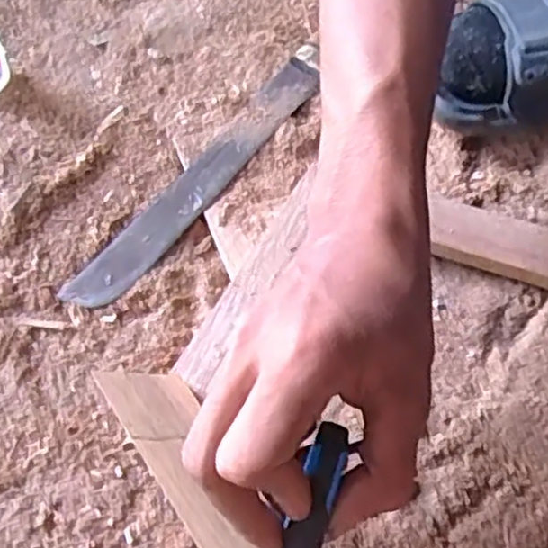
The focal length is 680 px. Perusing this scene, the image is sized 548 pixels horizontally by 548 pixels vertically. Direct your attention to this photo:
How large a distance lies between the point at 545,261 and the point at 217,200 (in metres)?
0.20

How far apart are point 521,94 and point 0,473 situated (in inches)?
15.16

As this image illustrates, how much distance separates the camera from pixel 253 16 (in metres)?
0.53

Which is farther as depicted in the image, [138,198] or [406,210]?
[138,198]

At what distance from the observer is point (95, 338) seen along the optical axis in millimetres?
384

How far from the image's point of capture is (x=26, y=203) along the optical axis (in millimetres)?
418

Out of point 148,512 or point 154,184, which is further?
point 154,184

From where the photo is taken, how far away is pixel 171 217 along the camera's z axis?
1.397 feet

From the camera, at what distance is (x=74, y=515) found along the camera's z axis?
33.4 centimetres

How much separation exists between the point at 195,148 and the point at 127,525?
0.780 feet

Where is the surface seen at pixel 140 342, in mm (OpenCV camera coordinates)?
(-76, 38, 385)

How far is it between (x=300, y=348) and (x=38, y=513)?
181mm

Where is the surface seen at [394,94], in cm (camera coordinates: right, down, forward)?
(5.2, -7.7, 28.9)

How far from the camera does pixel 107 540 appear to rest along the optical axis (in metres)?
0.33

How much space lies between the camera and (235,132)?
1.501 feet

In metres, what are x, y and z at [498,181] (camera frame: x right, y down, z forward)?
(0.149, -0.062, 0.454)

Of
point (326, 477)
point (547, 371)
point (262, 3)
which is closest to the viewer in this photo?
point (326, 477)

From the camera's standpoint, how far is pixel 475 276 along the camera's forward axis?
425 mm

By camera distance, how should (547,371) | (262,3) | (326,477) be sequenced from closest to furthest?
1. (326,477)
2. (547,371)
3. (262,3)

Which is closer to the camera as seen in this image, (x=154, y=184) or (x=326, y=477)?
(x=326, y=477)

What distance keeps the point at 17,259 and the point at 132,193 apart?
0.08 meters

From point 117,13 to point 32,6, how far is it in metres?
0.07

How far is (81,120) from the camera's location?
1.541 ft
